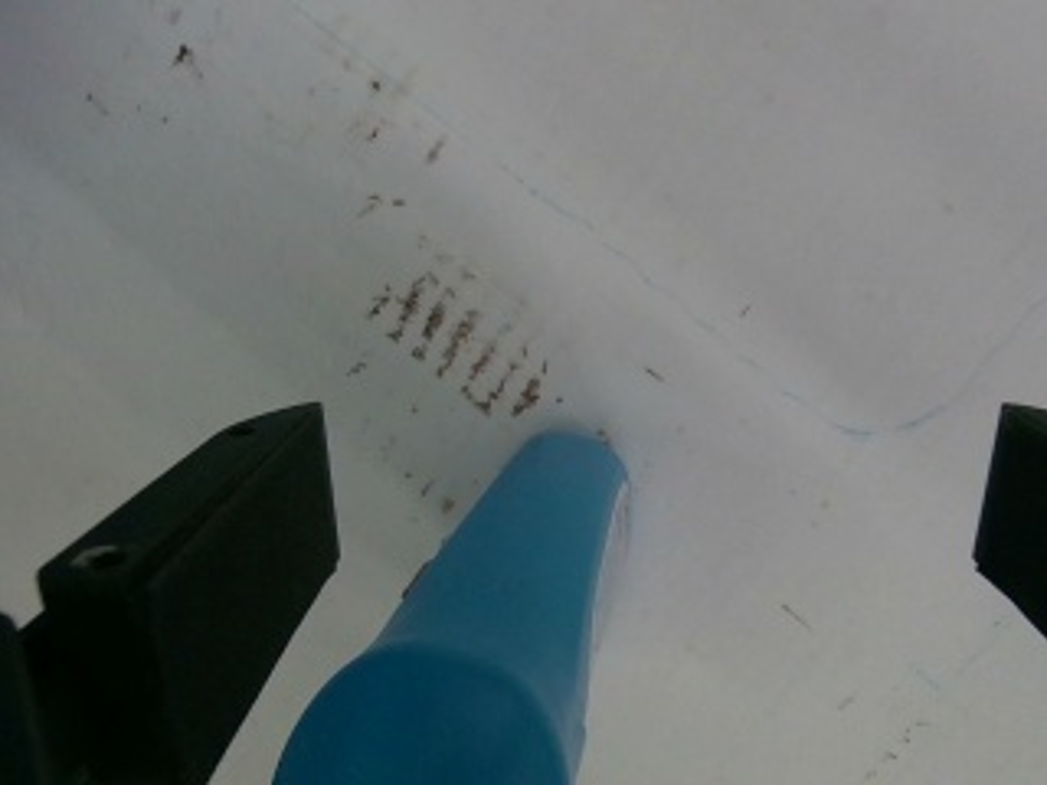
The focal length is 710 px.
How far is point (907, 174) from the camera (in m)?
0.237
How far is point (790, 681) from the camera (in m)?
0.273
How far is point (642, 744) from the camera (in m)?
0.286
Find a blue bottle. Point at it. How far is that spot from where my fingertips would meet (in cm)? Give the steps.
Where the fingertips would meet: pixel (644, 432), depth ≈ 11.2 cm
Blue bottle: pixel (453, 711), depth ≈ 11.3 cm
Ahead = object depth - fingertip depth = 11.3 - 11.2 = 0.1 cm
Right of the fingertips ≈ -3.0 cm
Down from the fingertips ≈ 4.5 cm
Distance = √(ahead² + right² + down²) = √(0.1² + (-3.0)² + 4.5²) = 5.4 cm
